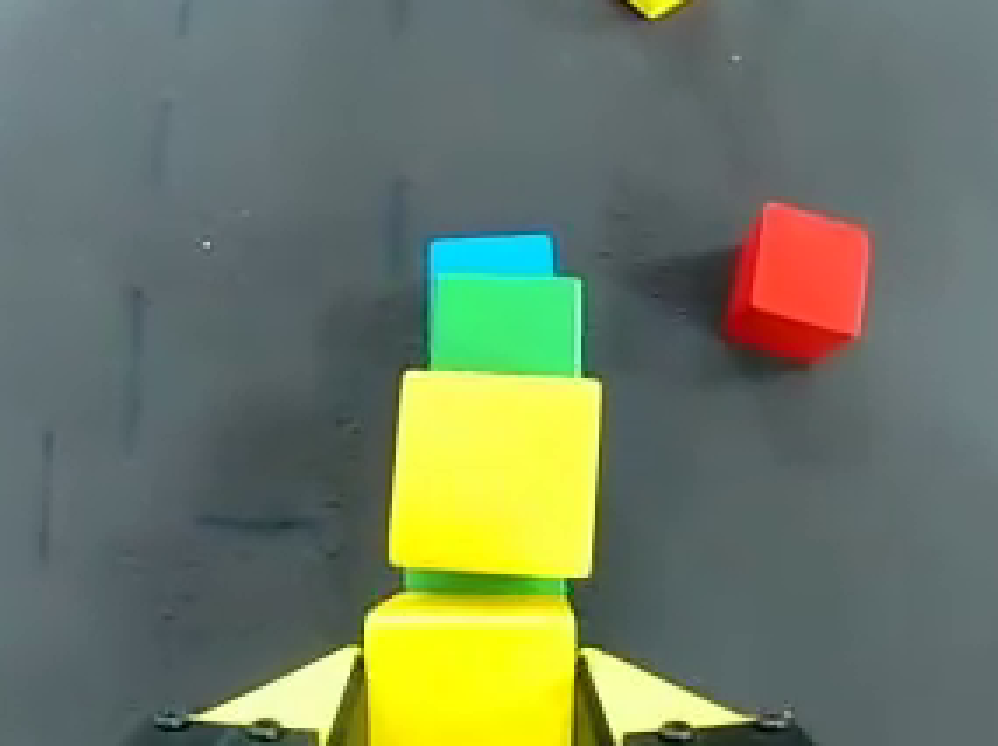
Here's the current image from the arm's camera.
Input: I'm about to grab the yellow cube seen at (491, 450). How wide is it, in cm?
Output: 3.0cm
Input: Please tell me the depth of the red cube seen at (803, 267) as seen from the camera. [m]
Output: 0.172m
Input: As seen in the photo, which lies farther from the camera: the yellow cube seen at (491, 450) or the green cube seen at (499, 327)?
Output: The green cube
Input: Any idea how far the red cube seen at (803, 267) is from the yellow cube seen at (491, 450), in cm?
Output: 10.7cm
